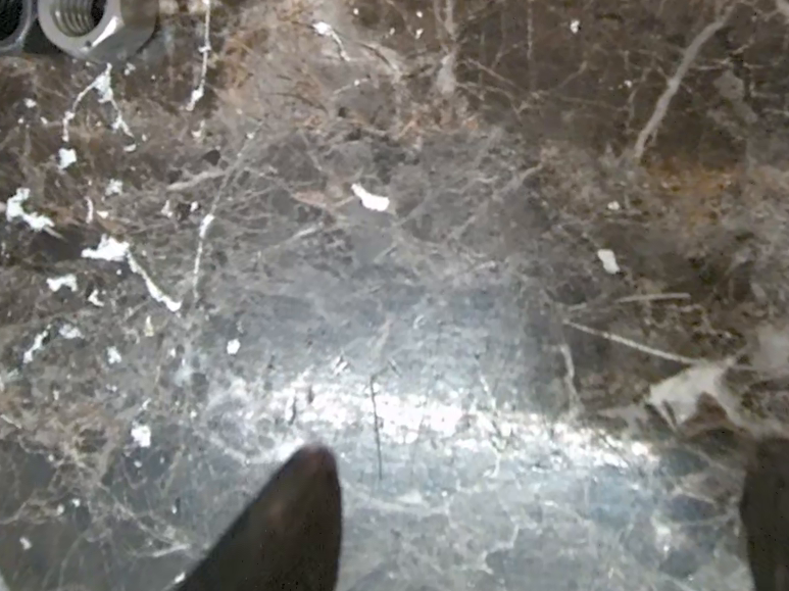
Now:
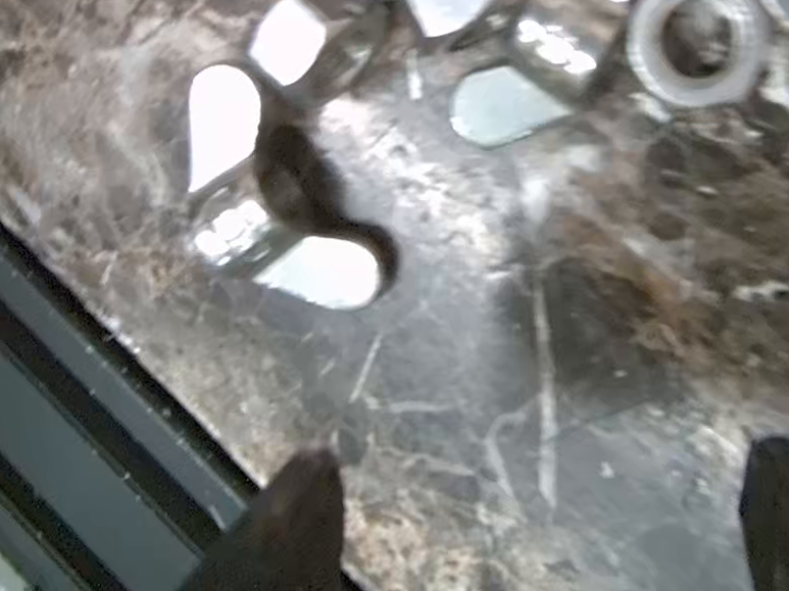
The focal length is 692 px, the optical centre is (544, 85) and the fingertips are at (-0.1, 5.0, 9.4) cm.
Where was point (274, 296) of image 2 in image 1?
out of view
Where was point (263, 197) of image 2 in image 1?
out of view
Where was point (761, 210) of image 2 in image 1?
[8, 297]
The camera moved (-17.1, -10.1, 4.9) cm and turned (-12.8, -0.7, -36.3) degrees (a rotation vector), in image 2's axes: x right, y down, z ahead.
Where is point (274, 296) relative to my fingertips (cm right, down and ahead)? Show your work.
Same point in image 1: out of view, so can't triangulate
Estimated depth ≈ 15.3 cm
Right of the camera ≈ -6.0 cm
Down from the camera ≈ 4.4 cm
Offset = (right, down, depth) - fingertips = (-6.0, 4.4, 15.3) - (-0.1, 5.0, 9.4) = (-5.9, -0.6, 5.9) cm
Between the fingers? no
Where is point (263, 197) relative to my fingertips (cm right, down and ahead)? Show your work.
Same point in image 1: out of view, so can't triangulate
Estimated depth ≈ 13.8 cm
Right of the camera = (x - centre x) · depth / focal length = (263 - 544) · 13.8 / 692 = -5.6 cm
Down from the camera = (y - centre y) · depth / focal length = (197 - 85) · 13.8 / 692 = 2.2 cm
Offset = (right, down, depth) - fingertips = (-5.6, 2.2, 13.8) - (-0.1, 5.0, 9.4) = (-5.5, -2.8, 4.4) cm
Between the fingers? no
